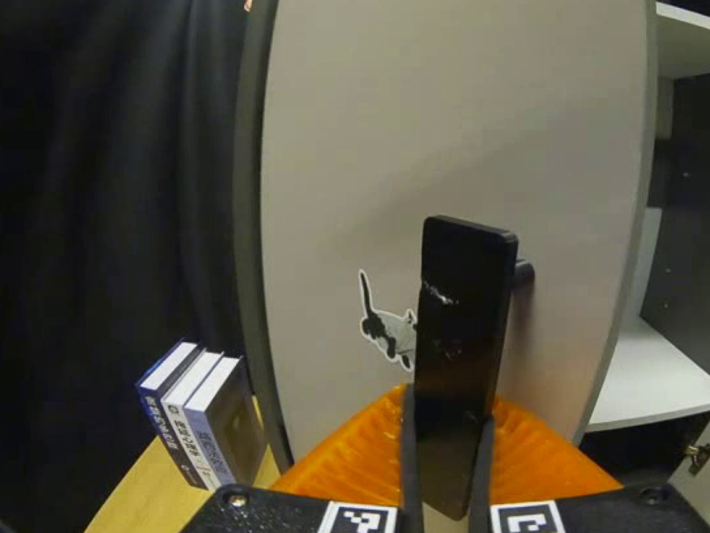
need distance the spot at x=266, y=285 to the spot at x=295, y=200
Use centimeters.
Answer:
9.2 centimeters
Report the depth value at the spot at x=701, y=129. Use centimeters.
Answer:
36.8 centimeters
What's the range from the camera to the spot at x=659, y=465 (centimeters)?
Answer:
42.5 centimeters
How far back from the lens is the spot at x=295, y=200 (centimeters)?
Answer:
24.4 centimeters
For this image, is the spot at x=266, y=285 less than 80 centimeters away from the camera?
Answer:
yes
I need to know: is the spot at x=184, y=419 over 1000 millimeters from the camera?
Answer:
no
